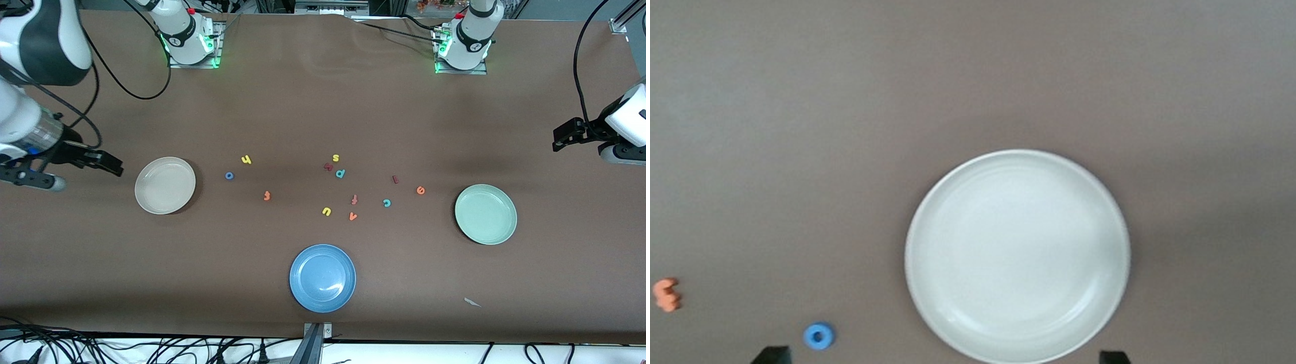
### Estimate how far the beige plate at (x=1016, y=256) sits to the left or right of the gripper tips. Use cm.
Roughly 4.4 centimeters to the right.

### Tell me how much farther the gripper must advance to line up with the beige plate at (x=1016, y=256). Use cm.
Approx. 31.6 centimeters.

